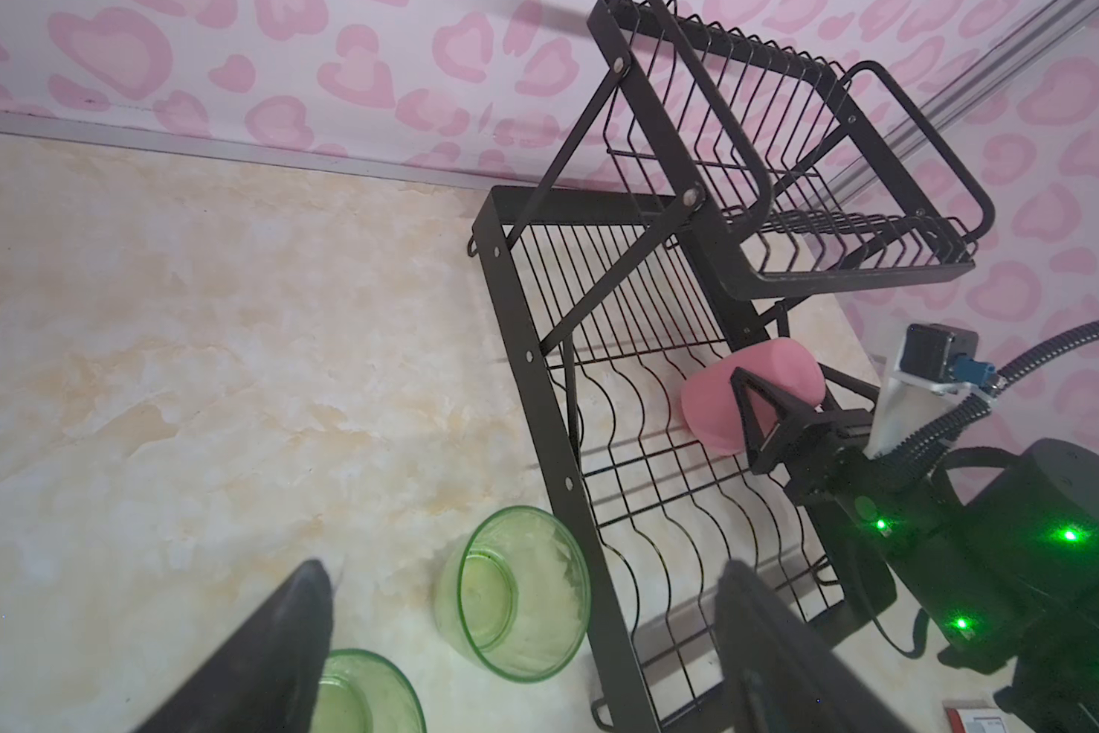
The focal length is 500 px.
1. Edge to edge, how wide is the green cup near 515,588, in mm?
91 millimeters
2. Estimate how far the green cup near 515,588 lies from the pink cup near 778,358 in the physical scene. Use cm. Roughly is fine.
Approximately 27 centimeters.
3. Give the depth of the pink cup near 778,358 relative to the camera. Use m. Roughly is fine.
It's 0.41 meters away.
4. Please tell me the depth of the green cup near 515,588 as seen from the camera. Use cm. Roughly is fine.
Roughly 36 centimeters from the viewpoint.
